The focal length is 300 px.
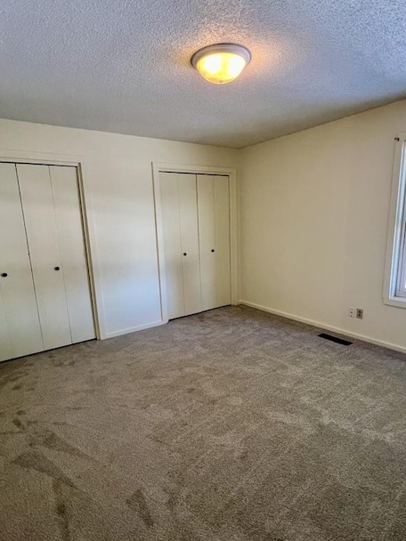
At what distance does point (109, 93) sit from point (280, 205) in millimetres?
2440

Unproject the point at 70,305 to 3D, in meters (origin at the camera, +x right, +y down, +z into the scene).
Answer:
(-1.51, 0.41, 3.45)

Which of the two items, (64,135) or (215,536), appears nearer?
(215,536)

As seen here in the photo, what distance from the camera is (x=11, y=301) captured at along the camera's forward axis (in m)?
3.10

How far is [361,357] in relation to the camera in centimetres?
285

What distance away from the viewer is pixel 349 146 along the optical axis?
125 inches

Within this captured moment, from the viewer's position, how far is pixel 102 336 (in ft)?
11.8

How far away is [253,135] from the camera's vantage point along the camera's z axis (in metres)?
3.80

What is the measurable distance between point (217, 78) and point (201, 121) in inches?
51.4

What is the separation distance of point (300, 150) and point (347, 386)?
270 cm

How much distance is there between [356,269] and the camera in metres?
3.26

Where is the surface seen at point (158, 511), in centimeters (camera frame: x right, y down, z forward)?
(-22, 117, 141)

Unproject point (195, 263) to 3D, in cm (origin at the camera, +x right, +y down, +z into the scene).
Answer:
(-11, -9, 436)

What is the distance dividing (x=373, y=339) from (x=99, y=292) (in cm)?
310

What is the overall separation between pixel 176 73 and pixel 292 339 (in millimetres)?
2716

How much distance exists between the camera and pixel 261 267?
444 centimetres

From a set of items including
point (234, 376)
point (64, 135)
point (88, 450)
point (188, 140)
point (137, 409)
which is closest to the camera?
point (88, 450)

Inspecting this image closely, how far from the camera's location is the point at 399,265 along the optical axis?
297cm

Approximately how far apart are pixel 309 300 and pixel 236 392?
189 cm

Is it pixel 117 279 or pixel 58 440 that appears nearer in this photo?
pixel 58 440

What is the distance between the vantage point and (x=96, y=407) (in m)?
2.26

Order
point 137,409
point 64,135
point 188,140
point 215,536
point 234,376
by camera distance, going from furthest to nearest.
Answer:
1. point 188,140
2. point 64,135
3. point 234,376
4. point 137,409
5. point 215,536

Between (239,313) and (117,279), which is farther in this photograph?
(239,313)
